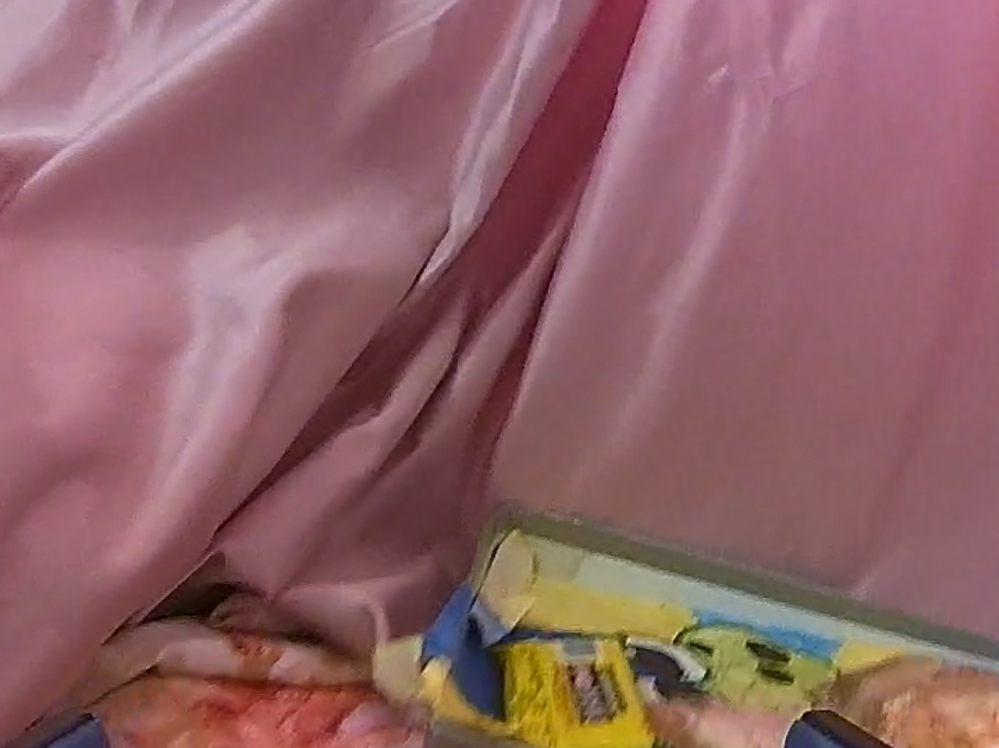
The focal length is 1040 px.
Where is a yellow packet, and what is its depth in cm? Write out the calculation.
Pixel: (571, 688)
Opposite edges: (504, 703), (642, 703)
Size in pixels = 642 − 504 = 138 px
Real size ≈ 5.1 cm
Distance from the camera = focal length × real size ÷ size in pixels = 1040 × 5.1 ÷ 138 = 38.4 cm
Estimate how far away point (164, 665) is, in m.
0.359
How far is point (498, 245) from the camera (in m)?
0.495
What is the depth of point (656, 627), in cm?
51.5
